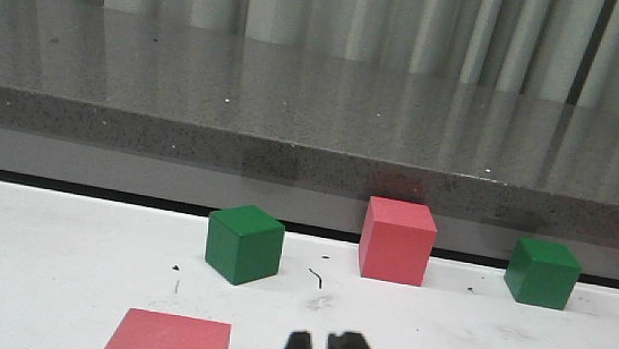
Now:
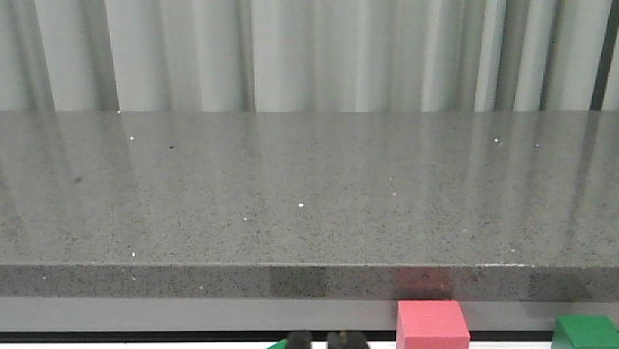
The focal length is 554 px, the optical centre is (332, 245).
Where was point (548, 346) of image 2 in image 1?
[502, 271]
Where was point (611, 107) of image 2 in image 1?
[585, 105]
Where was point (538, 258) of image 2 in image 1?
[510, 180]
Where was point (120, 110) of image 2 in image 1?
[104, 6]
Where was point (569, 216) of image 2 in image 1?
[542, 161]
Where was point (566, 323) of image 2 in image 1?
[526, 242]
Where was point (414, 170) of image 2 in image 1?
[399, 105]
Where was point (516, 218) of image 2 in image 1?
[492, 152]
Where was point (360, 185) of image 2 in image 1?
[345, 103]
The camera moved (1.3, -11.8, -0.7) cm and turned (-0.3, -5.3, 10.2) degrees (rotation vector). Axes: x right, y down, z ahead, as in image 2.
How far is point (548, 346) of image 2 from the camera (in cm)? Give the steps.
Match in image 1: (502, 271)
Lens distortion: small
Without the rotation = (502, 271) rotated by (0.3, 5.3, -10.2) degrees = (561, 233)
Parallax in y = 233 − 346 = -113 px
Pixels from centre = 233 − 245 = -12 px
Depth = (focal length × move down − pixels from centre × move ahead) / parallax = (554 × (-11.8) − (-12) × (-0.7)) / (-113) = (-6537.2 − 8.4) / (-113) = -6545.6 / (-113) = 57.9 cm
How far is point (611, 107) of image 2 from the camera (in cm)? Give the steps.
Match in image 1: (585, 105)
Lens distortion: small
Without the rotation = (585, 105) rotated by (0.3, 5.3, -10.2) degrees = (619, 46)
Parallax in y = 46 − 107 = -61 px
Pixels from centre = 46 − 245 = -199 px
Depth = (focal length × move down − pixels from centre × move ahead) / parallax = (554 × (-11.8) − (-199) × (-0.7)) / (-61) = (-6537.2 − 139.3) / (-61) = -6676.5 / (-61) = 109.5 cm
